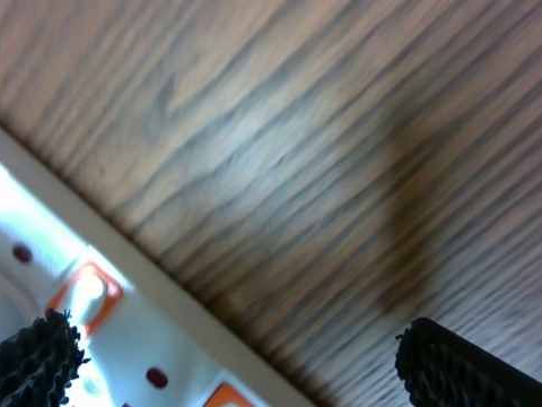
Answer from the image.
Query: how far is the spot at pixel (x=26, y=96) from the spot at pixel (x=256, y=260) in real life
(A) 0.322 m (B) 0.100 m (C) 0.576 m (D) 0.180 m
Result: B
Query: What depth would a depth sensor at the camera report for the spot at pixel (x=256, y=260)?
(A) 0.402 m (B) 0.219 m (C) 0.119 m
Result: C
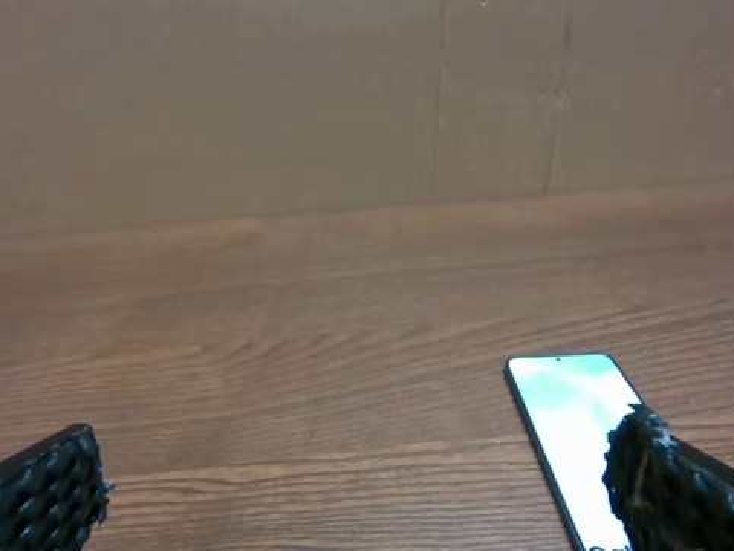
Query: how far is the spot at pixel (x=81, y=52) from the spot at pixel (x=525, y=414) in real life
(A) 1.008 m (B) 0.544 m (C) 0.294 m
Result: B
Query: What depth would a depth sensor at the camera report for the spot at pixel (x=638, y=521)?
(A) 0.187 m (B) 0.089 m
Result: B
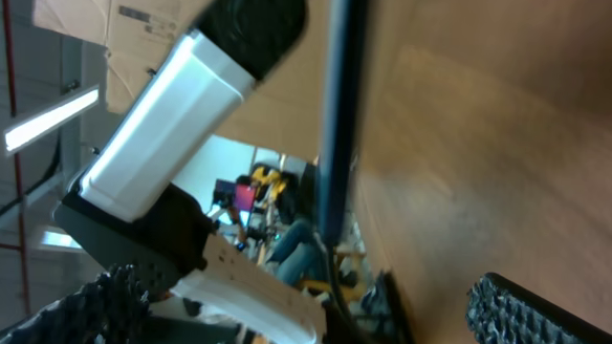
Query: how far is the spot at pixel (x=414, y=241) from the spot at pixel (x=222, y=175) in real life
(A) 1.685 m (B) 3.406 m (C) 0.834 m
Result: B
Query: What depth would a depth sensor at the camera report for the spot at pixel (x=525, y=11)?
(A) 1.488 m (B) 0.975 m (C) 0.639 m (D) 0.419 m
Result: D
